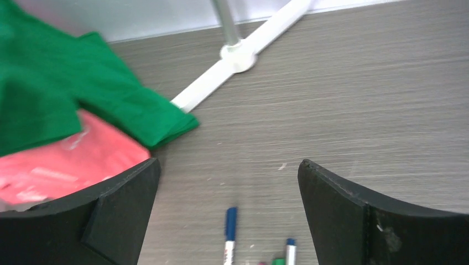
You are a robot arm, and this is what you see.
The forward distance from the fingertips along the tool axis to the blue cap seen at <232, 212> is 1.6 in.
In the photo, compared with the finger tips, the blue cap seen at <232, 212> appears lower.
